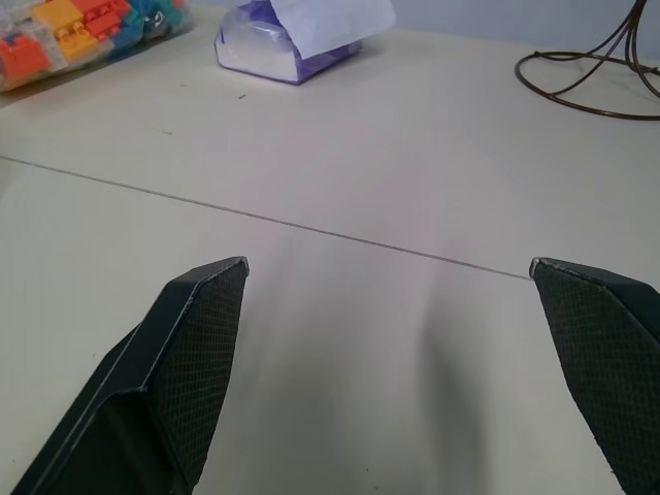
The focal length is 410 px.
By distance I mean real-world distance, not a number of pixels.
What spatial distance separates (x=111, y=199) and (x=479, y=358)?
0.680ft

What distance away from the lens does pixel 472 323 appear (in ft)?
0.564

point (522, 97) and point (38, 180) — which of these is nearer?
point (38, 180)

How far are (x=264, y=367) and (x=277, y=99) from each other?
25.9 centimetres

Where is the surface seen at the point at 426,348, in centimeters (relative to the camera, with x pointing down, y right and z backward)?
(4.0, 4.1, -16.2)

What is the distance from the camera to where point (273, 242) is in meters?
0.207

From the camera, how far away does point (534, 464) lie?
128 millimetres

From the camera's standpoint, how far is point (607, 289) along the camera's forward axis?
0.243ft

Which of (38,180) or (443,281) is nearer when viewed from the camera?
(443,281)

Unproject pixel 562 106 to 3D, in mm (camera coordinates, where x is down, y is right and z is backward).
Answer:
(-129, 219, -371)

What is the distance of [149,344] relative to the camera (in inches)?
2.49

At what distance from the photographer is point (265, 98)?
345 mm

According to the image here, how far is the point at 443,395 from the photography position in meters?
0.147

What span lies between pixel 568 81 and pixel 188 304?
1.583 feet

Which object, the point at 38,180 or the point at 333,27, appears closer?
the point at 38,180

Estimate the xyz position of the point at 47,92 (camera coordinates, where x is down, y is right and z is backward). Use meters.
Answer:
(-0.129, -0.231, -0.335)

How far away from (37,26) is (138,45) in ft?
0.337

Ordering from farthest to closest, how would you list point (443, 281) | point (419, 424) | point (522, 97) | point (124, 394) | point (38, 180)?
point (522, 97) > point (38, 180) > point (443, 281) > point (419, 424) > point (124, 394)

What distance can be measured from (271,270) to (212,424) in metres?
0.118

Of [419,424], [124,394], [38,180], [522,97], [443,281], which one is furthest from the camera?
[522,97]

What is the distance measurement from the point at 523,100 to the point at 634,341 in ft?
1.221

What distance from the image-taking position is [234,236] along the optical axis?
0.686 ft

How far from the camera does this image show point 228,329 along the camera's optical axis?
0.282 ft
